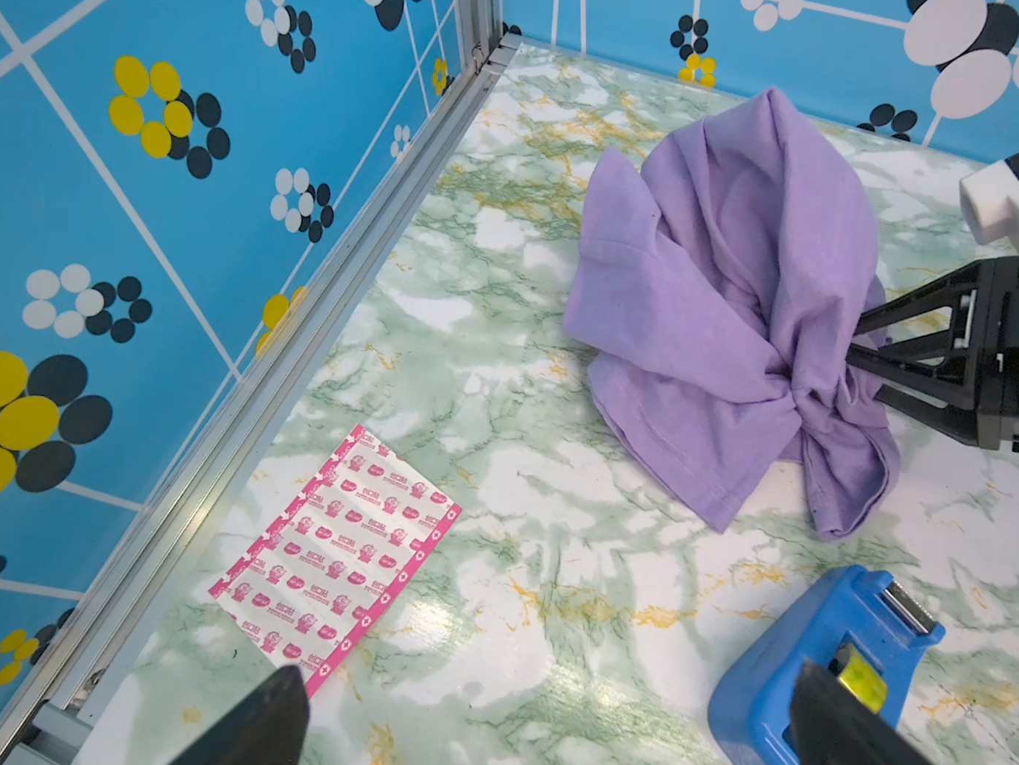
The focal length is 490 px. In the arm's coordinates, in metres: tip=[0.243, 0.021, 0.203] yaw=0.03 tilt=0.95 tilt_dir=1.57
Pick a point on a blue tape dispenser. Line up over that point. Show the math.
Blue tape dispenser: pixel (856, 626)
Spot straight below the gripper: (521, 691)
Error right in the image ≈ 0.170 m
Error up in the image ≈ 0.027 m
Image right, in the arm's axes = (cos(yaw), sin(yaw)) = (cos(0.03), sin(0.03)) = (1.000, 0.030)
Image up, in the arm's axes = (-sin(yaw), cos(yaw)) = (-0.030, 1.000)
Move = error right · image right + error up · image up = 0.170 · (1.000, 0.030) + 0.027 · (-0.030, 1.000) = (0.169, 0.032) m
New position = tip + move = (0.243, 0.021) + (0.169, 0.032) = (0.412, 0.053) m
Length of the move = √(0.169² + 0.032²) = 0.172 m
Lined up to begin with (within 0.02 m)? 0.172 ≥ 0.02, so no
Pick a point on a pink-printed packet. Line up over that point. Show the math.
Pink-printed packet: pixel (341, 553)
Spot straight below the gripper: (521, 691)
Error right in the image ≈ -0.106 m
Error up in the image ≈ 0.068 m
Image right, in the arm's axes = (cos(yaw), sin(yaw)) = (cos(0.03), sin(0.03)) = (1.000, 0.030)
Image up, in the arm's axes = (-sin(yaw), cos(yaw)) = (-0.030, 1.000)
Move = error right · image right + error up · image up = -0.106 · (1.000, 0.030) + 0.068 · (-0.030, 1.000) = (-0.108, 0.065) m
New position = tip + move = (0.243, 0.021) + (-0.108, 0.065) = (0.135, 0.086) m
Length of the move = √((-0.108)² + 0.065²) = 0.126 m
Lined up to begin with (within 0.02 m)? 0.126 ≥ 0.02, so no
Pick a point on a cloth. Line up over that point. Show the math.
Cloth: pixel (724, 292)
Spot straight below the gripper: (521, 691)
Error right in the image ≈ 0.125 m
Error up in the image ≈ 0.210 m
Image right, in the arm's axes = (cos(yaw), sin(yaw)) = (cos(0.03), sin(0.03)) = (1.000, 0.030)
Image up, in the arm's axes = (-sin(yaw), cos(yaw)) = (-0.030, 1.000)
Move = error right · image right + error up · image up = 0.125 · (1.000, 0.030) + 0.210 · (-0.030, 1.000) = (0.119, 0.214) m
New position = tip + move = (0.243, 0.021) + (0.119, 0.214) = (0.362, 0.235) m
Length of the move = √(0.119² + 0.214²) = 0.245 m
Lined up to begin with (within 0.02 m)? 0.245 ≥ 0.02, so no
